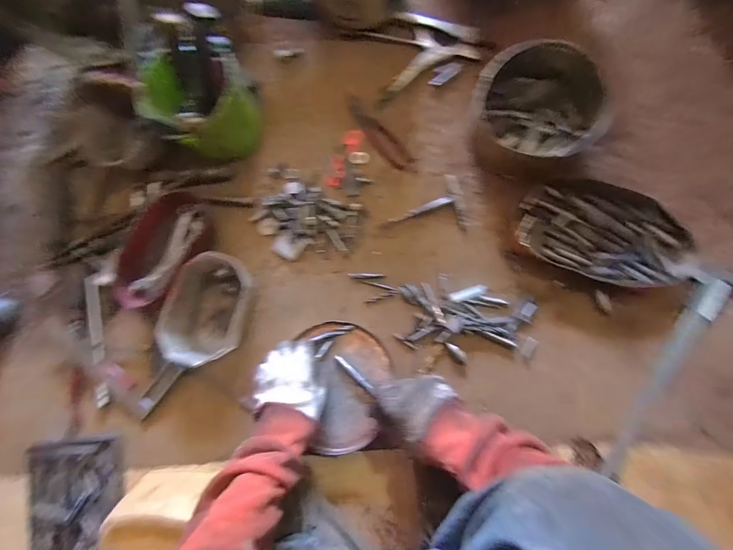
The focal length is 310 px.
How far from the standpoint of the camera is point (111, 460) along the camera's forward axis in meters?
0.528

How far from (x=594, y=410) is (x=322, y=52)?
0.780 m

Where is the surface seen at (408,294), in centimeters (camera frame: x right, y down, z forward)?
(7.2, 3.4, 54.5)

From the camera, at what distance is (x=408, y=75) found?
56.6 centimetres

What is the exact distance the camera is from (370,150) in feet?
1.892

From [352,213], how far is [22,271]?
2.406 feet

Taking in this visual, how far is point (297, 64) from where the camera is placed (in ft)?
1.930

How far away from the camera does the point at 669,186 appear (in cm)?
52.7

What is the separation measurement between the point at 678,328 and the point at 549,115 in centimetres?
39.5

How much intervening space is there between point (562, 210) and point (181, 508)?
28.80 inches

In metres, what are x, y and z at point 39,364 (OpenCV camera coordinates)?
(-0.620, 0.170, 0.592)

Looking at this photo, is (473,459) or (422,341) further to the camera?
(422,341)

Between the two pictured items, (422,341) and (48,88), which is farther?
(48,88)

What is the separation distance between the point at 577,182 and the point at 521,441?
40.7cm

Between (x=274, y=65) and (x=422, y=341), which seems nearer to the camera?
(x=422, y=341)

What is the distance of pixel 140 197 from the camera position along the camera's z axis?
0.586 m

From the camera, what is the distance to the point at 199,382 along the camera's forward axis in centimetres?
55.1

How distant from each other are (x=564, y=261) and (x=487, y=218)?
0.143 metres

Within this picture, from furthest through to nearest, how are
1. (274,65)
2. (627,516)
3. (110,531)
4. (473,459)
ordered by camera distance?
(274,65) > (110,531) > (473,459) > (627,516)

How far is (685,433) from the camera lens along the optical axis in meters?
0.478

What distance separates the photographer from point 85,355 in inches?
21.87

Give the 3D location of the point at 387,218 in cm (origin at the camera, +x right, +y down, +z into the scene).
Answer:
(3.8, -10.2, 56.1)

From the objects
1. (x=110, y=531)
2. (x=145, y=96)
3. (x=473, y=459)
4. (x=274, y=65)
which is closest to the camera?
(x=473, y=459)
